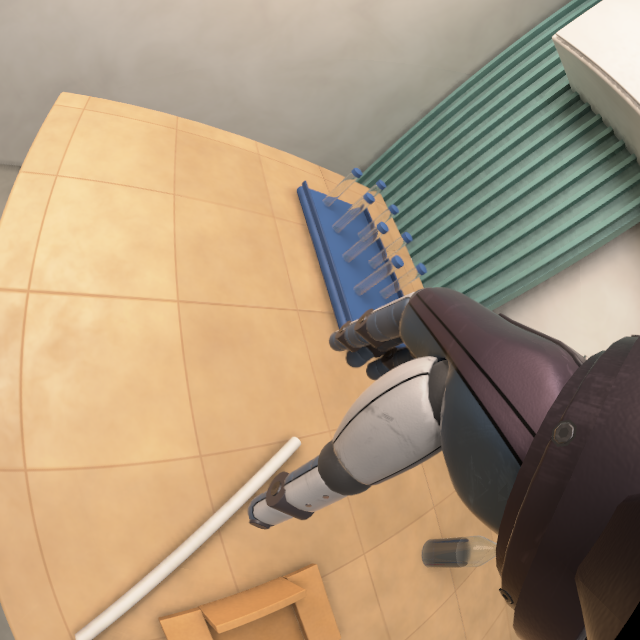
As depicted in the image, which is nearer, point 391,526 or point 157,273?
point 157,273

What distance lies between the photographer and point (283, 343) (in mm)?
618

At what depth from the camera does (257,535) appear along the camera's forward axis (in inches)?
16.42

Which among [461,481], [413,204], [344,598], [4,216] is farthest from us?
[413,204]

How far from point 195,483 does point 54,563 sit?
23.5 cm

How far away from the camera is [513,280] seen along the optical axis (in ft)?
4.10

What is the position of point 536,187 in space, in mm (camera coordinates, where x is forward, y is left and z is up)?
(1173, -955, 585)

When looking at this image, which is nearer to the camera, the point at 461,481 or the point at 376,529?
the point at 461,481

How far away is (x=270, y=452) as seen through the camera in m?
0.50

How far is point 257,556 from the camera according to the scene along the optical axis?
399 mm

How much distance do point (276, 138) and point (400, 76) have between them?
74.1 centimetres

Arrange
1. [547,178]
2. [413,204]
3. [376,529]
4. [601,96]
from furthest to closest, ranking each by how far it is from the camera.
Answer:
[413,204], [547,178], [601,96], [376,529]

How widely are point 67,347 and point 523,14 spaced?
2.22 meters

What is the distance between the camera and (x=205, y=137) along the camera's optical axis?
0.75m

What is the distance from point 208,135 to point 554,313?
1522mm

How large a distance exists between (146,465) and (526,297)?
1.59 m

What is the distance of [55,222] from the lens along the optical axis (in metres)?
0.41

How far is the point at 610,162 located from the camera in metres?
0.90

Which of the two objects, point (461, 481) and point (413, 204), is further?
point (413, 204)

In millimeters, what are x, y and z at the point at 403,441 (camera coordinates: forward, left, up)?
(74, -20, -29)

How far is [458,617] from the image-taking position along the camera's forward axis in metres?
0.54

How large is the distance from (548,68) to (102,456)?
82.43 inches

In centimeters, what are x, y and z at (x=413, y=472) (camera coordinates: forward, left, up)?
(67.7, -21.1, -34.4)
